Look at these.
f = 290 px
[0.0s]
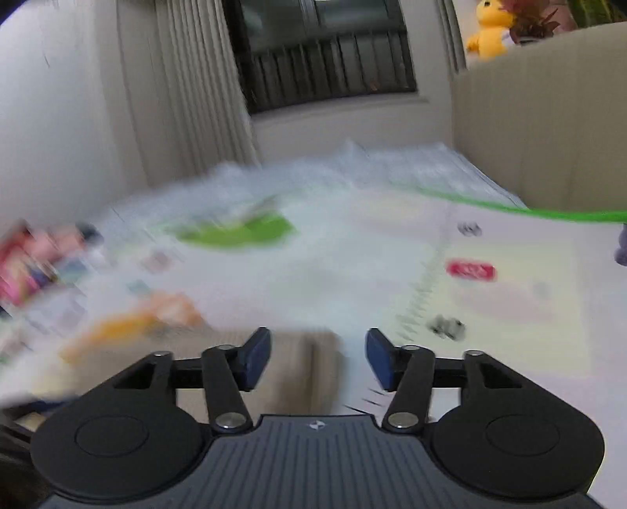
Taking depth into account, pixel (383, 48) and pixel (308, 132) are 88 cm apart.
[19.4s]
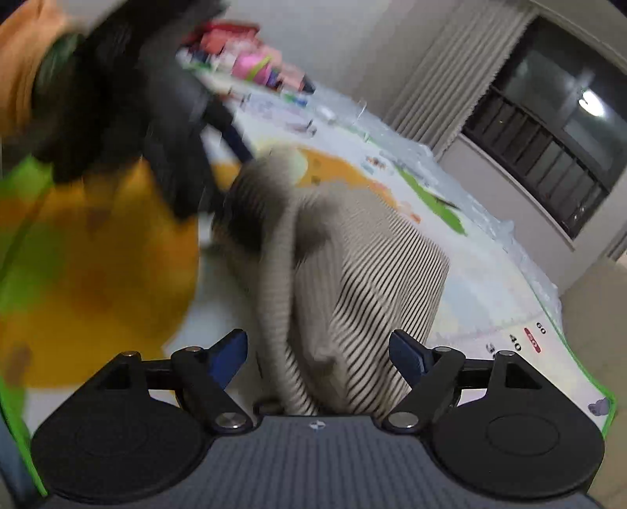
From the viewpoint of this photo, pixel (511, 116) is 173 cm away.
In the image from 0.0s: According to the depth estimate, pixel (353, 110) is 182 cm from the camera.
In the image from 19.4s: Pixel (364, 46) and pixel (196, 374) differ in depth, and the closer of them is pixel (196, 374).
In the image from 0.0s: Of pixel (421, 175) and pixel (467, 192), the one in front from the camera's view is pixel (467, 192).
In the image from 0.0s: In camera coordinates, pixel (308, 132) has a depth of 195 cm.
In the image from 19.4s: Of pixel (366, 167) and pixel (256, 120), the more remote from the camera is pixel (366, 167).
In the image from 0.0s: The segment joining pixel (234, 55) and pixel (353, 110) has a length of 108 cm.
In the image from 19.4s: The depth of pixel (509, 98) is 167 cm.
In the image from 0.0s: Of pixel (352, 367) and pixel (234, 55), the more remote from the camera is pixel (234, 55).
